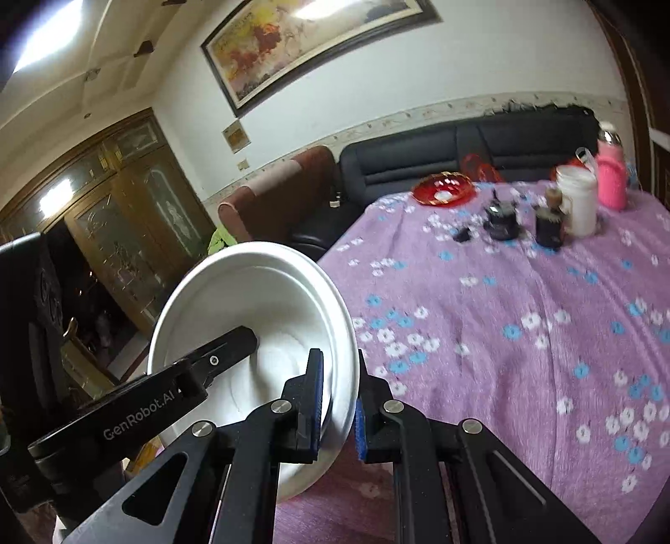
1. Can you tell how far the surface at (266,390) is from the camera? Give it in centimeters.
14.8 cm.
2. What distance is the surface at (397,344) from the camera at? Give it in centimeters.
31.6 cm.
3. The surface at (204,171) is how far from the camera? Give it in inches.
105.6 in.
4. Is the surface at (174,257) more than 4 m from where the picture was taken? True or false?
False.
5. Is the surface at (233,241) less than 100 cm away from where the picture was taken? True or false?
False.
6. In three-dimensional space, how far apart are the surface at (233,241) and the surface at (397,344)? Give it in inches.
99.6 in.
